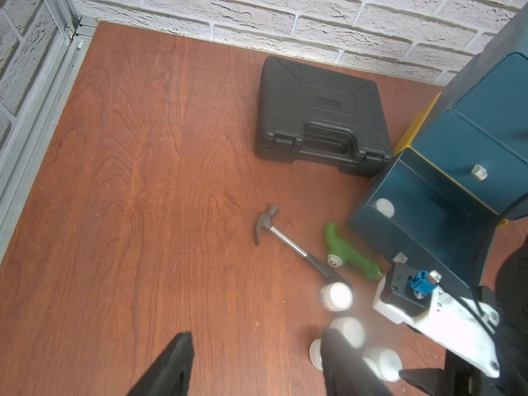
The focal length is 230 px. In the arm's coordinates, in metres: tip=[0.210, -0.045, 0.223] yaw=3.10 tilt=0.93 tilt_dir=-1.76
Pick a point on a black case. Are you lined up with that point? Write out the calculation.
Black case: at (321, 120)
Where the gripper would land, going straight down: (225, 329)
Error right in the image ≈ 0.136 m
Error up in the image ≈ 0.291 m
Image right, in the arm's axes = (cos(yaw), sin(yaw)) = (cos(3.10), sin(3.10)) = (-0.999, 0.042)
Image up, in the arm's axes = (-sin(yaw), cos(yaw)) = (-0.042, -0.999)
Move = error right × image right + error up × image up = 0.136 × (-0.999, 0.042) + 0.291 × (-0.042, -0.999) = (-0.148, -0.285) m
Goal = tip + move = (0.210, -0.045) + (-0.148, -0.285) = (0.062, -0.330) m
Distance to move = √((-0.148)² + (-0.285)²) = 0.321 m
Lined up (within 0.02 m)? 0.321 ≥ 0.02, so no
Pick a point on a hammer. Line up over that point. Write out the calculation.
Hammer: at (265, 223)
Where the gripper would land, going straight down: (225, 329)
Error right in the image ≈ 0.049 m
Error up in the image ≈ 0.134 m
Image right, in the arm's axes = (cos(yaw), sin(yaw)) = (cos(3.10), sin(3.10)) = (-0.999, 0.042)
Image up, in the arm's axes = (-sin(yaw), cos(yaw)) = (-0.042, -0.999)
Move = error right × image right + error up × image up = 0.049 × (-0.999, 0.042) + 0.134 × (-0.042, -0.999) = (-0.055, -0.132) m
Goal = tip + move = (0.210, -0.045) + (-0.055, -0.132) = (0.155, -0.177) m
Distance to move = √((-0.055)² + (-0.132)²) = 0.143 m
Lined up to begin with (within 0.02 m)? 0.143 ≥ 0.02, so no
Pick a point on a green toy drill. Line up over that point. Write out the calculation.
Green toy drill: at (341, 252)
Where the gripper would land, going straight down: (225, 329)
Error right in the image ≈ 0.169 m
Error up in the image ≈ 0.097 m
Image right, in the arm's axes = (cos(yaw), sin(yaw)) = (cos(3.10), sin(3.10)) = (-0.999, 0.042)
Image up, in the arm's axes = (-sin(yaw), cos(yaw)) = (-0.042, -0.999)
Move = error right × image right + error up × image up = 0.169 × (-0.999, 0.042) + 0.097 × (-0.042, -0.999) = (-0.173, -0.090) m
Goal = tip + move = (0.210, -0.045) + (-0.173, -0.090) = (0.037, -0.135) m
Distance to move = √((-0.173)² + (-0.090)²) = 0.195 m
Lined up to begin with (within 0.02 m)? 0.195 ≥ 0.02, so no
